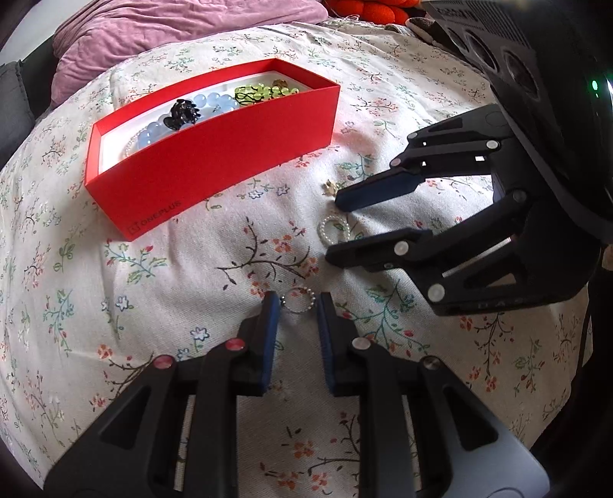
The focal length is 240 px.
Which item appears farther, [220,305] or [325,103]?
[325,103]

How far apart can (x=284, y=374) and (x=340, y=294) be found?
5.0 cm

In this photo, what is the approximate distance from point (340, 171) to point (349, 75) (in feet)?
0.711

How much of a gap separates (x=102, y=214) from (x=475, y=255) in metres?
0.228

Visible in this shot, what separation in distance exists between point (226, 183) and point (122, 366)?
13.2 centimetres

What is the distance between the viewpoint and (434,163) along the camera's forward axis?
114mm

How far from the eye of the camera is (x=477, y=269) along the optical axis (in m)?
0.068

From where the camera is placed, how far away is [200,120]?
0.473 ft

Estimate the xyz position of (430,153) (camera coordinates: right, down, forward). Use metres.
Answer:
(0.076, -0.050, 0.112)

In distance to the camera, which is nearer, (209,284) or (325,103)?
(209,284)

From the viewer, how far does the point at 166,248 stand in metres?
0.128

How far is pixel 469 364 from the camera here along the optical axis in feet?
0.305

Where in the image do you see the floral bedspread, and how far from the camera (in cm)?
(115, 307), 10.1 cm

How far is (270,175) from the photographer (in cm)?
16.3

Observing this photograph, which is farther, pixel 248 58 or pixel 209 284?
pixel 248 58

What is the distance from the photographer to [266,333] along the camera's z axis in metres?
0.084

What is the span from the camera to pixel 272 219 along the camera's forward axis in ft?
0.453

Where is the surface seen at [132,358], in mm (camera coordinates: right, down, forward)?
(-86, 61, 90)
